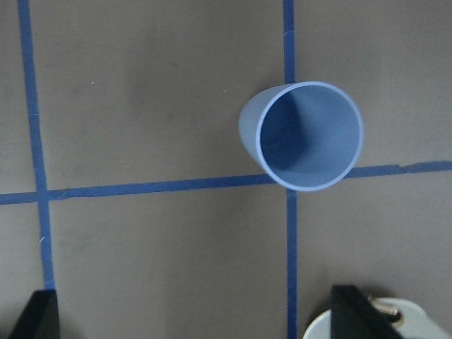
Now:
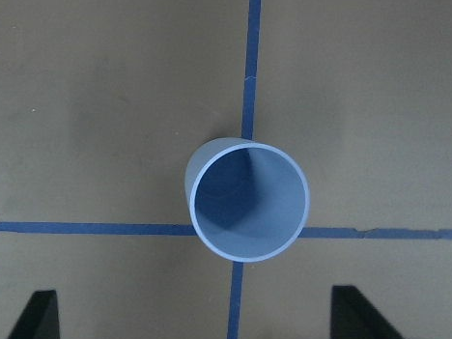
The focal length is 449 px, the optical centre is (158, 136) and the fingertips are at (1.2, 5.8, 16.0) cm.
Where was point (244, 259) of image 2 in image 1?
[310, 188]
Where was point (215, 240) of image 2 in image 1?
[281, 176]
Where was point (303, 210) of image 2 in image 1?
[358, 139]
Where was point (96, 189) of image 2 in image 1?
[156, 150]
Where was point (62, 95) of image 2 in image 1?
[117, 66]
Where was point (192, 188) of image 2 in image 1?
[256, 131]
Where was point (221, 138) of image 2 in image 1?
[269, 88]
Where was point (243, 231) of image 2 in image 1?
[301, 169]
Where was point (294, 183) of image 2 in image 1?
[346, 115]
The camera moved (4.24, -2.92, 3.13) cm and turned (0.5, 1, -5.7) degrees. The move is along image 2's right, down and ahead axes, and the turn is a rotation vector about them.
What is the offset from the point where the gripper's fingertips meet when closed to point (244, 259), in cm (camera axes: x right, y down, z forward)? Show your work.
Same point in image 1: (310, 188)
Lens distortion: small
Without the rotation = (310, 188) rotated by (-0.5, -1, 5.7) degrees = (295, 206)
Parallax in y = 206 - 259 = -53 px
Pixels from centre = 206 - 136 = 70 px
Depth = (focal length * move down - pixels from centre * move ahead) / parallax = (449 * (-2.92) - 70 * 3.13) / (-53) = (-1311.08 - 219.1) / (-53) = -1530.18 / (-53) = 28.9 cm
Right of the camera = (x - centre x) * depth / focal length = (244 - 158) * 28.9 / 449 = 5.5 cm
Down from the camera = (y - centre y) * depth / focal length = (259 - 136) * 28.9 / 449 = 7.9 cm
Offset = (right, down, depth) - fingertips = (5.5, 7.9, 28.9) - (1.2, 5.8, 16.0) = (4.3, 2.1, 12.9) cm
Would closing now pinch that exact spot? no
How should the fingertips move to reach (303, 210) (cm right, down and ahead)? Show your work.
Same point in image 1: (358, 139)
Lens distortion: small
Without the rotation = (358, 139) rotated by (-0.5, -1, 5.7) degrees = (347, 162)
Parallax in y = 162 - 210 = -48 px
Pixels from centre = 162 - 136 = 26 px
Depth = (focal length * move down - pixels from centre * move ahead) / parallax = (449 * (-2.92) - 26 * 3.13) / (-48) = (-1311.08 - 81.38) / (-48) = -1392.46 / (-48) = 29.0 cm
Right of the camera = (x - centre x) * depth / focal length = (303 - 158) * 29.0 / 449 = 9.4 cm
Down from the camera = (y - centre y) * depth / focal length = (210 - 136) * 29.0 / 449 = 4.8 cm
Offset = (right, down, depth) - fingertips = (9.4, 4.8, 29.0) - (1.2, 5.8, 16.0) = (8.2, -1.0, 13.0) cm
Would closing now pinch that exact spot? no
